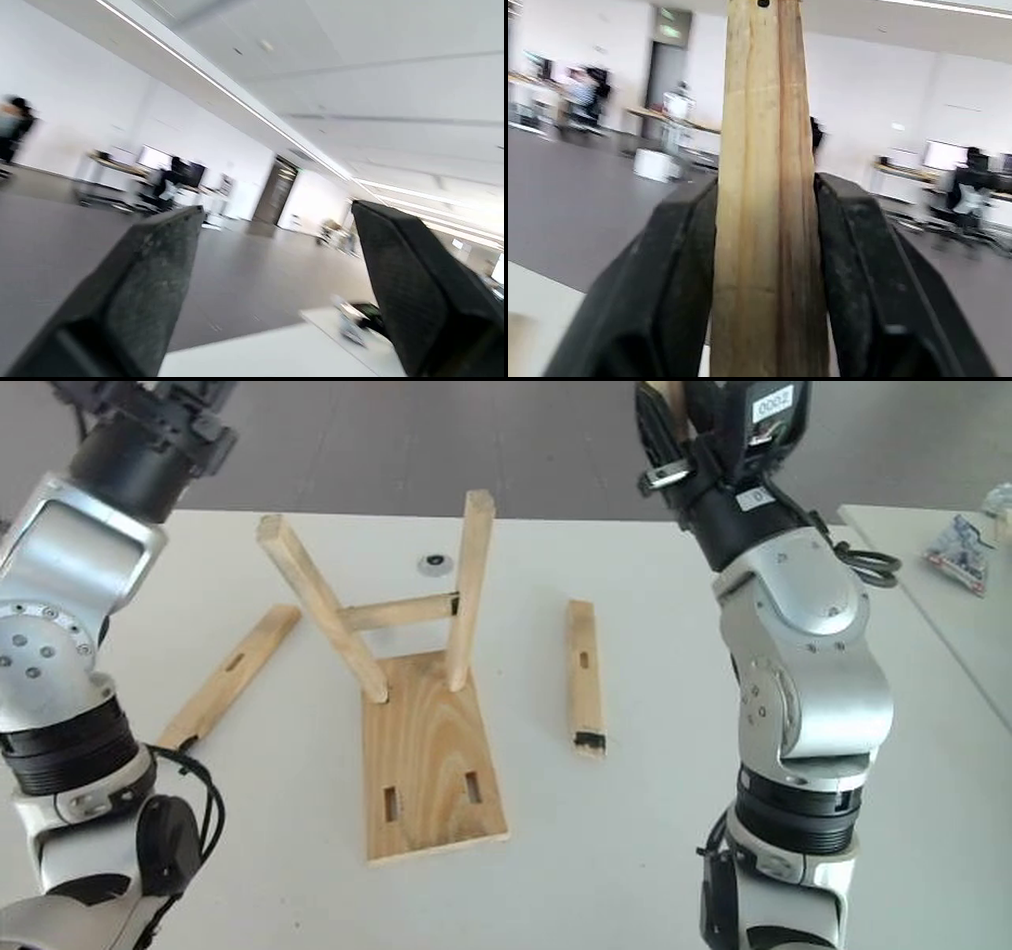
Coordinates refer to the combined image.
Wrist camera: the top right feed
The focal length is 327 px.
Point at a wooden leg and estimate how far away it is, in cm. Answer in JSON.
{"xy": [766, 131], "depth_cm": 9.3}
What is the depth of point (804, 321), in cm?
7.8
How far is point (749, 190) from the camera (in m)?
0.087
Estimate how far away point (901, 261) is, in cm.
6.2
